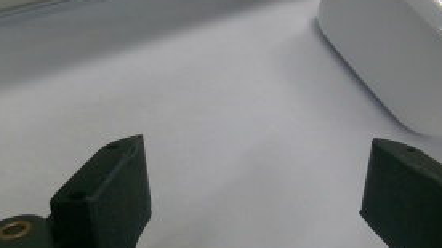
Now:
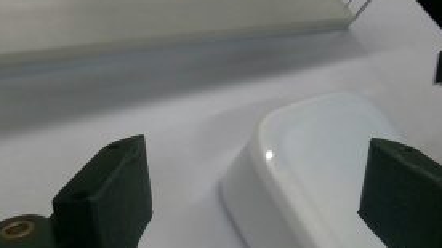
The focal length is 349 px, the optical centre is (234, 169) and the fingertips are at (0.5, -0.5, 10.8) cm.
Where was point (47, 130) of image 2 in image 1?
[98, 62]
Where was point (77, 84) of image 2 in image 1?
[124, 12]
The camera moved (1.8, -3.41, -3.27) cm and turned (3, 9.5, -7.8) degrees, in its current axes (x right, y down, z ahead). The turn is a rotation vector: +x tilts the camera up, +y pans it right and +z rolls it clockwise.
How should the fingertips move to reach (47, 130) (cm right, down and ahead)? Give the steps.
Match in image 1: (98, 62)
Lens distortion: small
Without the rotation = (98, 62) rotated by (-3, -9.5, 7.8) degrees = (45, 52)
Disparity in y = 52 - 130 = -78 px
Pixels from centre = 52 - 169 = -117 px
Depth = (focal length * move down - pixels from centre * move ahead) / disparity = (349 * (-3.41) - (-117) * (-3.27)) / (-78) = (-1190.09 - 382.59) / (-78) = -1572.68 / (-78) = 20.2 cm
Right of the camera = (x - centre x) * depth / focal length = (47 - 234) * 20.2 / 349 = -10.8 cm
Down from the camera = (y - centre y) * depth / focal length = (130 - 169) * 20.2 / 349 = -2.3 cm
From the fingertips = (right, down, depth) - fingertips = (-10.8, -2.3, 20.2) - (0.5, -0.5, 10.8) = (-11.3, -1.8, 9.4) cm
Between the fingers? no
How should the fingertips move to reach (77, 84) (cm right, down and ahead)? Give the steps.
Match in image 1: (124, 12)
Lens distortion: small
Without the rotation = (124, 12) rotated by (-3, -9.5, 7.8) degrees = (83, 6)
Disparity in y = 6 - 84 = -78 px
Pixels from centre = 6 - 169 = -163 px
Depth = (focal length * move down - pixels from centre * move ahead) / disparity = (349 * (-3.41) - (-163) * (-3.27)) / (-78) = (-1190.09 - 533.01) / (-78) = -1723.1 / (-78) = 22.1 cm
Right of the camera = (x - centre x) * depth / focal length = (77 - 234) * 22.1 / 349 = -9.9 cm
Down from the camera = (y - centre y) * depth / focal length = (84 - 169) * 22.1 / 349 = -5.4 cm
From the fingertips = (right, down, depth) - fingertips = (-9.9, -5.4, 22.1) - (0.5, -0.5, 10.8) = (-10.4, -4.9, 11.3) cm
Between the fingers? no
